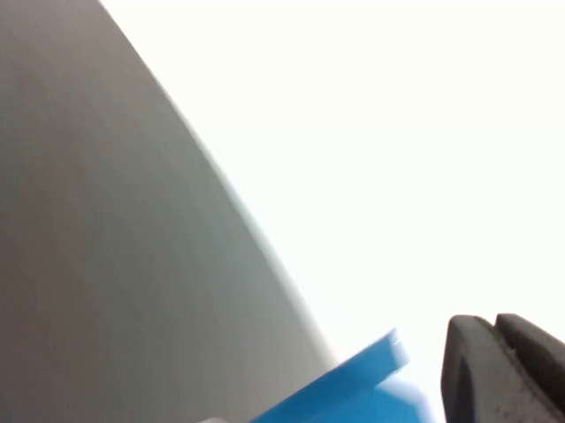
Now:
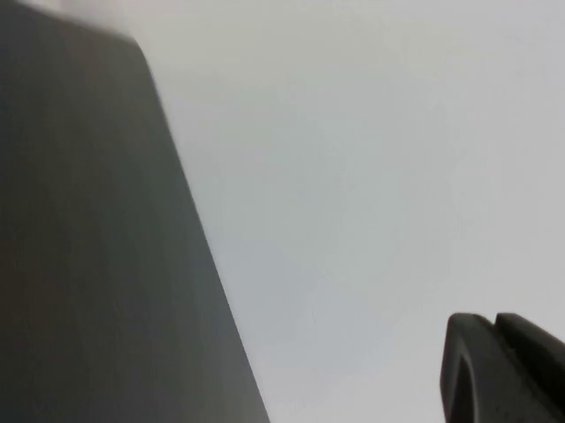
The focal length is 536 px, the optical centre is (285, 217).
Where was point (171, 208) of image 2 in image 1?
[171, 147]
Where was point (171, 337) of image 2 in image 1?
[197, 274]
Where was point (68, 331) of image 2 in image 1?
[81, 288]
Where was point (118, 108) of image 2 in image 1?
[87, 53]
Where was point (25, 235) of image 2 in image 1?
[9, 202]
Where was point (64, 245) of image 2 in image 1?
[57, 205]
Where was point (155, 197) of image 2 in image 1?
[149, 139]
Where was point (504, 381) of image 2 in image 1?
on the gripper
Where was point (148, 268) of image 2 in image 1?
[158, 212]
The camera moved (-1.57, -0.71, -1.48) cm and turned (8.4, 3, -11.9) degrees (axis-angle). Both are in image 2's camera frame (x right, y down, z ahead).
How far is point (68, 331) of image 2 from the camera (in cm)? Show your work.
In image 1: (81, 288)
Lens distortion: small
Corrected for the turn = (81, 288) rotated by (-8.4, -3, 11.9) degrees = (23, 323)
Disparity in x = 23 - 68 = -45 px
Pixels from centre = 23 - 285 = -262 px
Depth = (focal length * move right - pixels from centre * move ahead) / disparity = (536 * (-1.57) - (-262) * (-1.48)) / (-45) = (-841.52 - 387.76) / (-45) = -1229.28 / (-45) = 27.3 cm
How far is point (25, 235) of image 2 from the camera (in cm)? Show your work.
In image 1: (9, 202)
Lens distortion: small
Corrected for the turn = (9, 202) rotated by (-8.4, -3, 11.9) degrees = (-26, 220)
Disparity in x = -26 - 25 = -51 px
Pixels from centre = -26 - 285 = -311 px
Depth = (focal length * move right - pixels from centre * move ahead) / disparity = (536 * (-1.57) - (-311) * (-1.48)) / (-51) = (-841.52 - 460.28) / (-51) = -1301.8 / (-51) = 25.5 cm
